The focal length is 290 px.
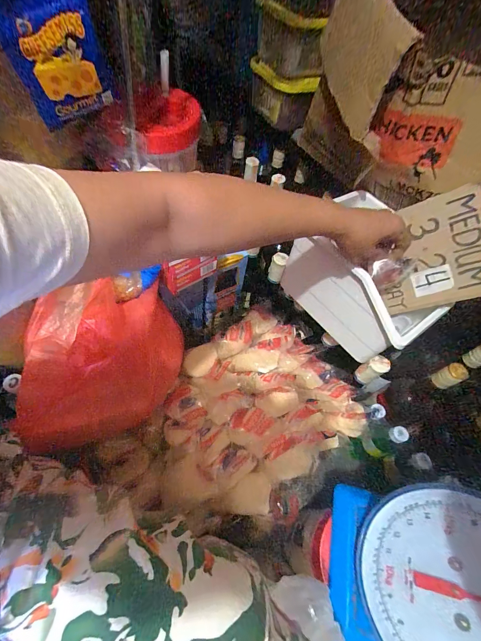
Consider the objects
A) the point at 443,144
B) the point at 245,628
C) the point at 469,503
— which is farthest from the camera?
the point at 443,144

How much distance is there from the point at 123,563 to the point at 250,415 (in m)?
0.307

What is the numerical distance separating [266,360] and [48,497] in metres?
0.409

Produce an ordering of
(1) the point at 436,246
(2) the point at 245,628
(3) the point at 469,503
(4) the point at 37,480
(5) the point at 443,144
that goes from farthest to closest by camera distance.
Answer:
(1) the point at 436,246
(5) the point at 443,144
(3) the point at 469,503
(4) the point at 37,480
(2) the point at 245,628

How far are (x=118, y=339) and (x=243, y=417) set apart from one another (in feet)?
0.810

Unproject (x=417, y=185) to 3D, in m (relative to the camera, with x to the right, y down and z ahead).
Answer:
(0.248, -0.187, 0.464)

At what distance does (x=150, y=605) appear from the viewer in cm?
18.5

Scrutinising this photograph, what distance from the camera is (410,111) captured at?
405 millimetres

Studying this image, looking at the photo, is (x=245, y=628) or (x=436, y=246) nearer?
(x=245, y=628)

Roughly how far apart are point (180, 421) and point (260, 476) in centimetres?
16.1

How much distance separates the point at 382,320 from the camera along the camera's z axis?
429mm

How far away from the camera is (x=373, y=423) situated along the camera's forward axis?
2.158ft

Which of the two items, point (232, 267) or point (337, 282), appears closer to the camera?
point (337, 282)

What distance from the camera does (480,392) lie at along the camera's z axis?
1.843 ft

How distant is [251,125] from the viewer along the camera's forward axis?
742 millimetres

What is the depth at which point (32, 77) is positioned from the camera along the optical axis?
13.36 inches

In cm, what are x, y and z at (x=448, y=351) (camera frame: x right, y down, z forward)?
(38.9, 6.8, 58.7)

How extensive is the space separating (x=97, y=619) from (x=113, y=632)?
1.7cm

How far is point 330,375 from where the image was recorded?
1.829 ft

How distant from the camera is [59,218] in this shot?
0.535 feet

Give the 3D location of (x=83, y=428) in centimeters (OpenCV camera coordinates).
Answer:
(-25.8, 18.0, 42.6)

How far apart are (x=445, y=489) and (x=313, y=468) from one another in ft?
0.565

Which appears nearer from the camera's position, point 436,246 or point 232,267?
point 436,246
